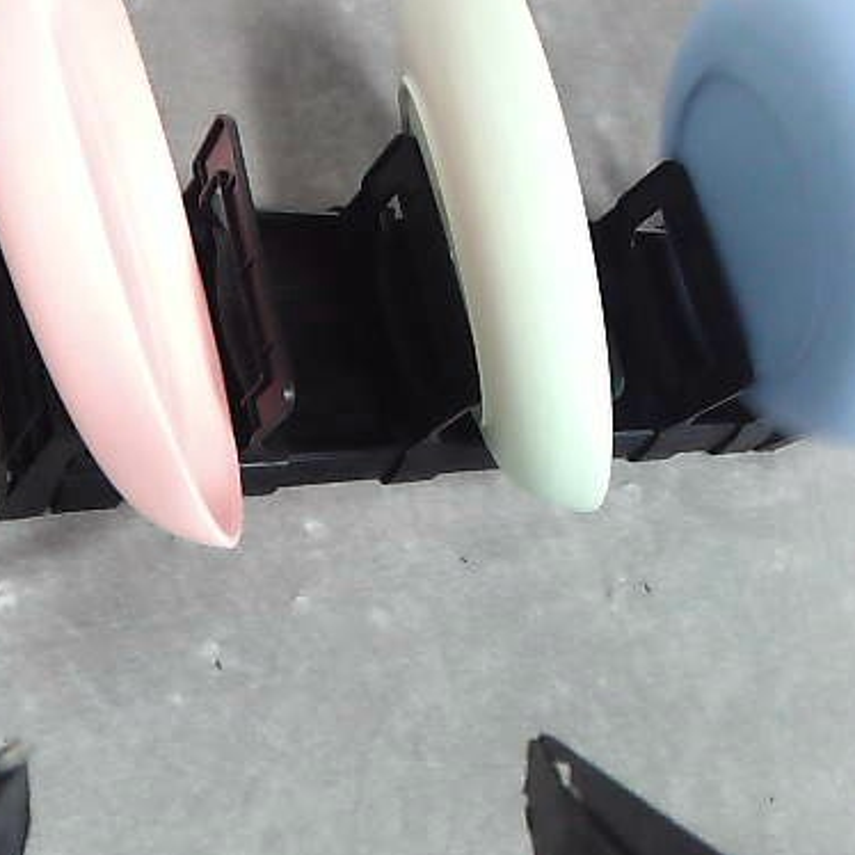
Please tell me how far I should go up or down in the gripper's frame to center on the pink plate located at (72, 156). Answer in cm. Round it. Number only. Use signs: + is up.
7

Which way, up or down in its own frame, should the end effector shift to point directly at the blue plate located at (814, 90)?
up

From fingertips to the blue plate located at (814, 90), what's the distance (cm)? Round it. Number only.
35

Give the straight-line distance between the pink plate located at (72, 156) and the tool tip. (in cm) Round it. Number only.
14

